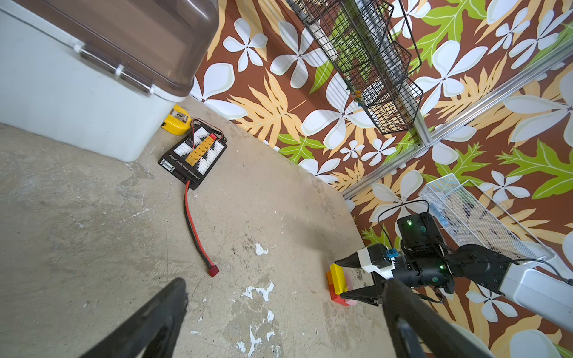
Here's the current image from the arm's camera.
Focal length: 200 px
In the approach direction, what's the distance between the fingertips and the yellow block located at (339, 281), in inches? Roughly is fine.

10 inches more.

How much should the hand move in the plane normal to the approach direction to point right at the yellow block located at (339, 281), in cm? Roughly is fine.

Move 13 centimetres to the right and 31 centimetres down.

